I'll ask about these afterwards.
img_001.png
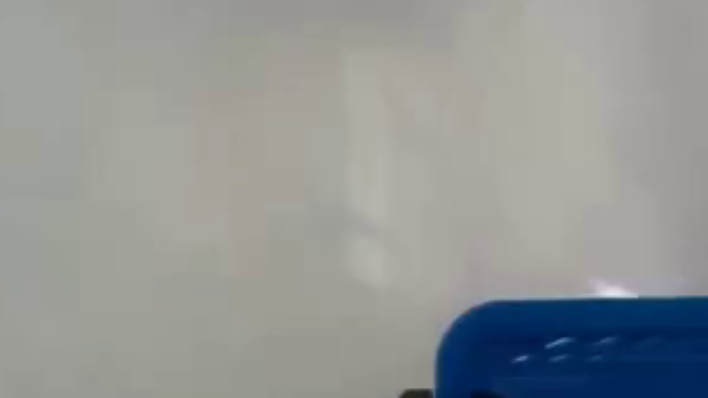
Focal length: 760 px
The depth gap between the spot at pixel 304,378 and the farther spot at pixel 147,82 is 39 mm.
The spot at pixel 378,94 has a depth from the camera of 226 mm.
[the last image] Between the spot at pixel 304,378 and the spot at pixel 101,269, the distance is 72 mm.
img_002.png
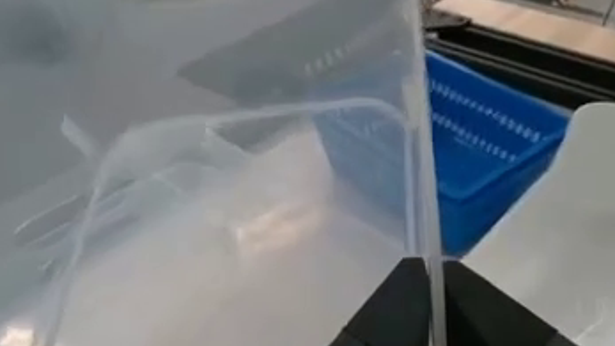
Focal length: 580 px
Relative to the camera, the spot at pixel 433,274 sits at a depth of 96 mm.
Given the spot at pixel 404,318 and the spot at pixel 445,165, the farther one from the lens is the spot at pixel 445,165.
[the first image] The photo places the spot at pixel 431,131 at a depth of 219 mm.
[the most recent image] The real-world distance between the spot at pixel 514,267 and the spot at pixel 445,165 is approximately 116 mm.
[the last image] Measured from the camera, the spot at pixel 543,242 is 344 mm away.
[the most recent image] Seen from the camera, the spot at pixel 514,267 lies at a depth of 331 mm.
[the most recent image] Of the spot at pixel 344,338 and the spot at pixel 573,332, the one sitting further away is the spot at pixel 573,332.
